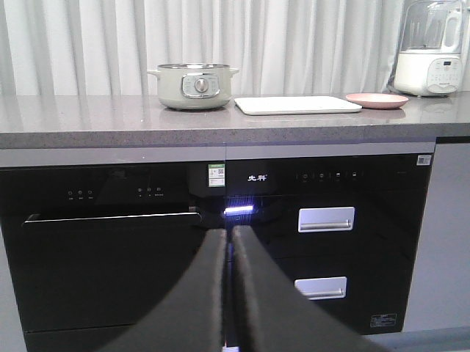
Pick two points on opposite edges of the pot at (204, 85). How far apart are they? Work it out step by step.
True size ~ 23.3 cm
Edge pixels: (157, 87), (230, 85)
Size in pixels = sqrt((230 - 157)**2 + (87 - 85)**2) = 73 px
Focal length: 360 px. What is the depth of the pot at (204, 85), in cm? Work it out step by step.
Distance = focal length * true size / size in pixels = 360 * 23.3 / 73 = 114.9 cm
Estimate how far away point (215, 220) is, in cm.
102.6
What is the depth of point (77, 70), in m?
1.487
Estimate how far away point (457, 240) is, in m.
1.131
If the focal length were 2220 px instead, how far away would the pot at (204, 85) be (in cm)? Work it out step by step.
Distance = focal length * true size / size in pixels = 2220 * 23.3 / 73 = 708.6 cm
